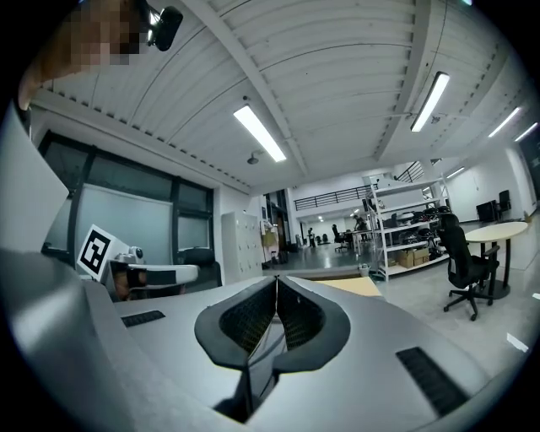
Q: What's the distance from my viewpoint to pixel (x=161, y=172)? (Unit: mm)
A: 1916mm
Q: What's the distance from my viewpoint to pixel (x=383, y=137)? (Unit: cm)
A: 193.9cm
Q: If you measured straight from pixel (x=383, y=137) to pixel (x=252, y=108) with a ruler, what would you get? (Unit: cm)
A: 261.4cm
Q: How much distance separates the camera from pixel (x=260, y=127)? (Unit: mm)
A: 1381mm
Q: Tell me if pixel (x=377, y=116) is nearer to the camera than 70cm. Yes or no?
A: no
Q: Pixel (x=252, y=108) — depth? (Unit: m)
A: 1.408m
